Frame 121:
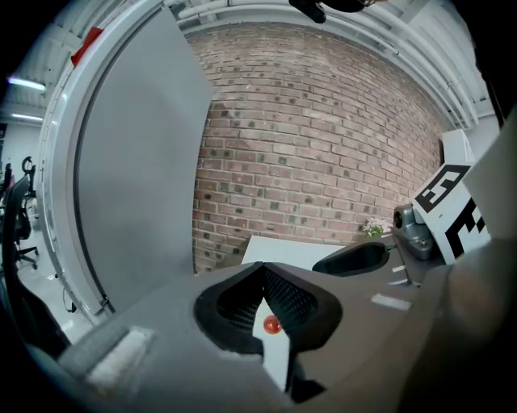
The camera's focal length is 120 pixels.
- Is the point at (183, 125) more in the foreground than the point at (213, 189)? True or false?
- true
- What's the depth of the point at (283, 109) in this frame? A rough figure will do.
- 534 mm
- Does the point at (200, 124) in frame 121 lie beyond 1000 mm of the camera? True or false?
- false
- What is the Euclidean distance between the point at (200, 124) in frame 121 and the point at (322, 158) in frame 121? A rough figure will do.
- 616 mm
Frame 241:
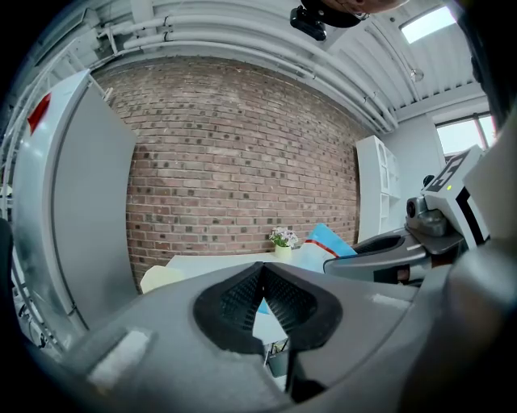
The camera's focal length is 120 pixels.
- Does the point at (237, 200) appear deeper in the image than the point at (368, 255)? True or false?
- true
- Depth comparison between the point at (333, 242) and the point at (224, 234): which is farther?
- the point at (224, 234)
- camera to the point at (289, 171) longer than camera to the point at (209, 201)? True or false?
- true
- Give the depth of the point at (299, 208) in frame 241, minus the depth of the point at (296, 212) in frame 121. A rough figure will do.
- 345 mm
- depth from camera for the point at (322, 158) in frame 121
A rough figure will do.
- 559 mm
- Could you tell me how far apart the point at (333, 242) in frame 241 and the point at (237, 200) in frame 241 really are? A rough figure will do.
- 711 mm
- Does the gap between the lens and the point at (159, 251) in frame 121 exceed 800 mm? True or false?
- false
